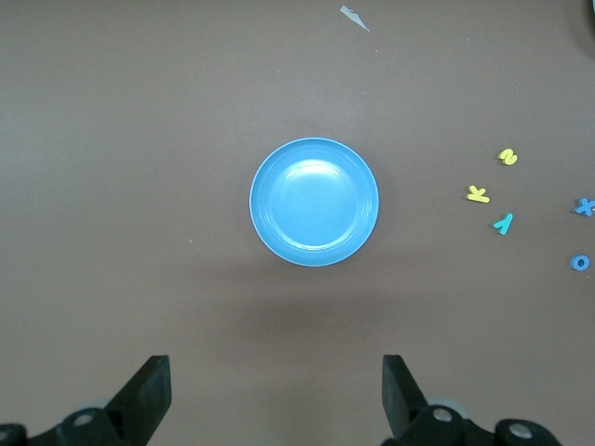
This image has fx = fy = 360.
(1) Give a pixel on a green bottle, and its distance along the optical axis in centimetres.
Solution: The camera can't see the green bottle from here.
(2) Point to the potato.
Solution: There isn't a potato in this view.
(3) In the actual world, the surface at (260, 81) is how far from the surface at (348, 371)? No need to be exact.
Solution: 49 cm
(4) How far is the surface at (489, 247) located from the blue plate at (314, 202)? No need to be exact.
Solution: 29 cm
